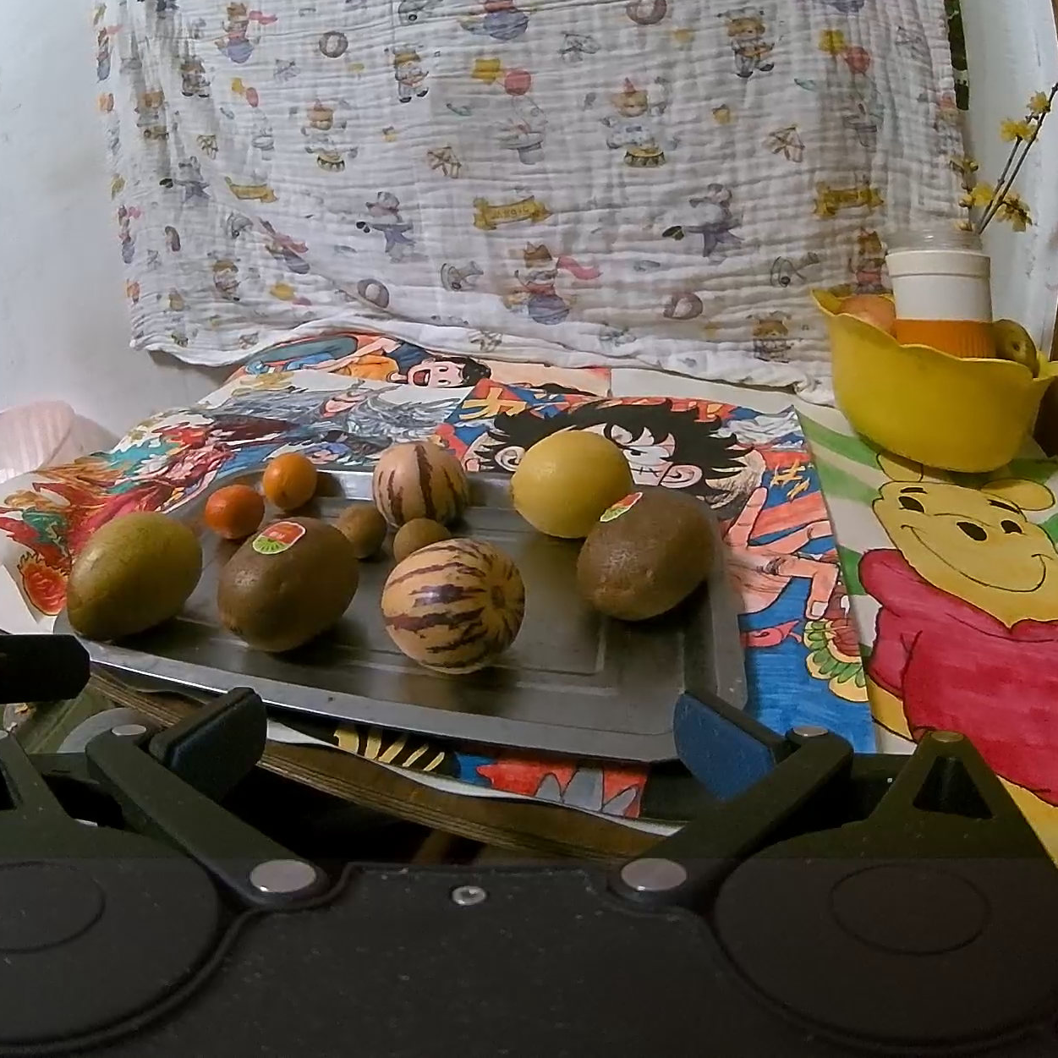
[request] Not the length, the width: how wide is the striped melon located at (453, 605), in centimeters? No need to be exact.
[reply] About 5 cm.
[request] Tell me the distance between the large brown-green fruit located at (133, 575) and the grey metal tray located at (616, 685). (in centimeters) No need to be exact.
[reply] About 21 cm.
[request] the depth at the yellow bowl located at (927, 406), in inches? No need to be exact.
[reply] About 13 in.
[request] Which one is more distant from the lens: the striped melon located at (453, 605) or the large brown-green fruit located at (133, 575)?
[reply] The large brown-green fruit.
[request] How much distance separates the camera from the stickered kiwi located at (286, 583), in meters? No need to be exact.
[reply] About 0.24 m.
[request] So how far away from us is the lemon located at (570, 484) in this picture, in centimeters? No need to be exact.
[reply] About 31 cm.
